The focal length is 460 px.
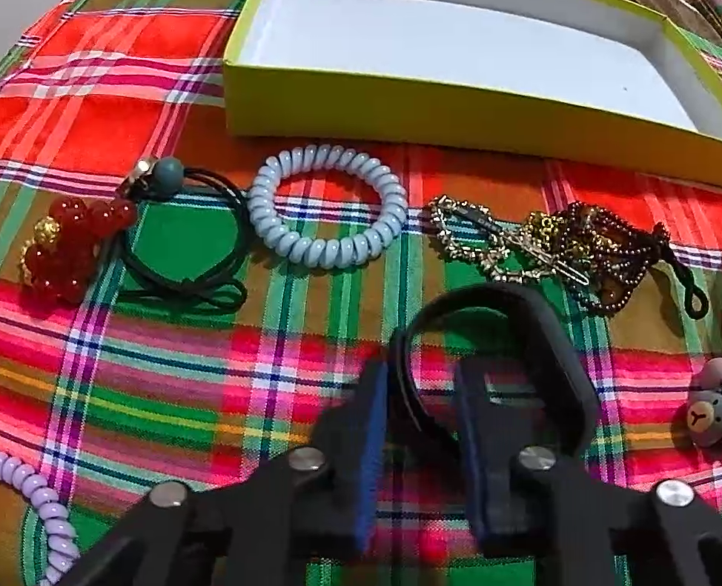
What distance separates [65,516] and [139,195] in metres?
0.110

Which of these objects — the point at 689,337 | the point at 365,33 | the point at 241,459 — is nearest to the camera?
the point at 241,459

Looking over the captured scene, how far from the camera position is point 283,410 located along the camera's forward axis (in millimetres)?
125

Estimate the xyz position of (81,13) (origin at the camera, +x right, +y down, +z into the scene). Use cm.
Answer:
(-19.0, -17.2, 21.4)

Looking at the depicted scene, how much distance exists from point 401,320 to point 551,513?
0.278ft

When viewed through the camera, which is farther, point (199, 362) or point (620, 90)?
point (620, 90)

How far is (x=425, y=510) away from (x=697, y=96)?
29.4 centimetres

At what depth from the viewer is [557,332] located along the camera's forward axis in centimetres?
12.2

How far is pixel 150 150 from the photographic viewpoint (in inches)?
6.47

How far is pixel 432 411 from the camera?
129 millimetres

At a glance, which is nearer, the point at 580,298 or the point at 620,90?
the point at 580,298

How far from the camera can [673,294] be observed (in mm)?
154

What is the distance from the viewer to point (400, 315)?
142mm

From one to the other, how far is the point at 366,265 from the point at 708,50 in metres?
0.417

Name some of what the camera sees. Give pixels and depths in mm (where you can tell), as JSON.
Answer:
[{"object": "lilac coil tie", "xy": [5, 533]}, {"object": "open yellow box", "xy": [485, 113], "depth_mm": 157}, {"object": "loud red-green plaid cloth", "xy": [143, 396], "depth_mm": 122}]

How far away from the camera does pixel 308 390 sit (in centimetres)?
12.9

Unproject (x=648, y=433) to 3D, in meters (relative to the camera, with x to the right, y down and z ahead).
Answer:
(0.094, 0.050, 0.125)

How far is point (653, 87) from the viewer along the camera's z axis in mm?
230
